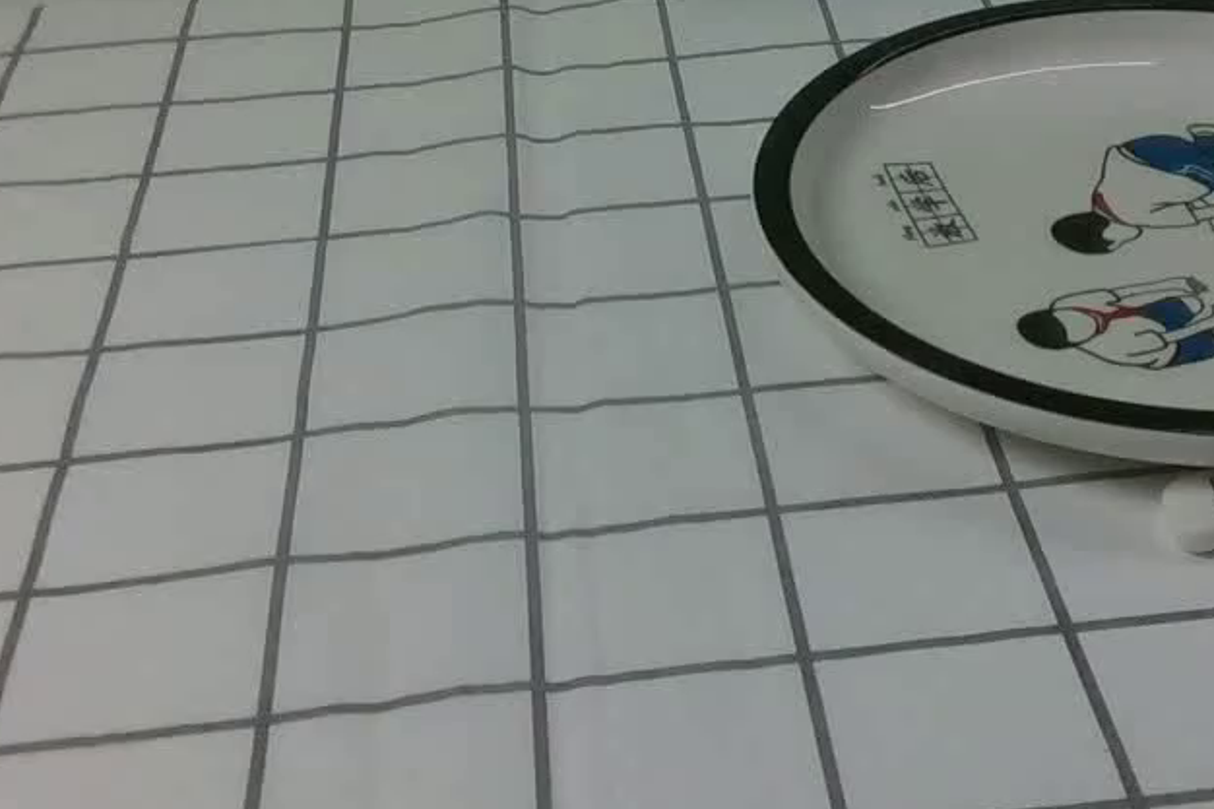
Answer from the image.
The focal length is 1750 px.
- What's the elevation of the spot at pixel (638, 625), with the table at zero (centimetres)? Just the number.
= 0.0
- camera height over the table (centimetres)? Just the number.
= 22.4
